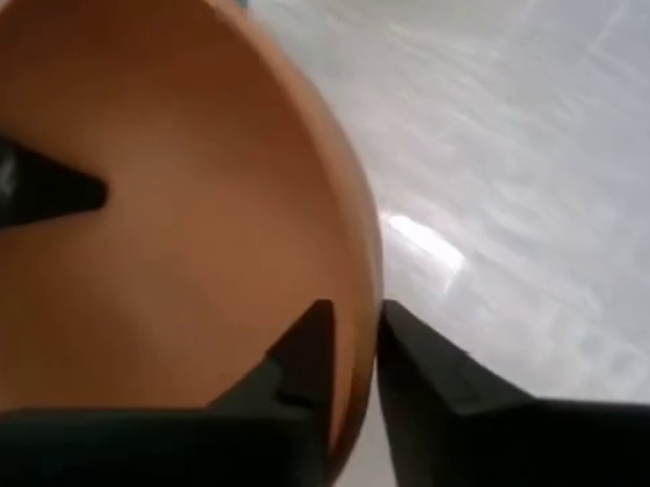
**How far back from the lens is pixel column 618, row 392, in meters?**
0.207 m

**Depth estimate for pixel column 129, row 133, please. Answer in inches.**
6.3 in

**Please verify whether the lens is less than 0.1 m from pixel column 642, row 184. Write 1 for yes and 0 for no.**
0

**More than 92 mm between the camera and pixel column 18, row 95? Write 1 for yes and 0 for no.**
1

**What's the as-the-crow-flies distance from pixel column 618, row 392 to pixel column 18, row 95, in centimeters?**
27.8 cm

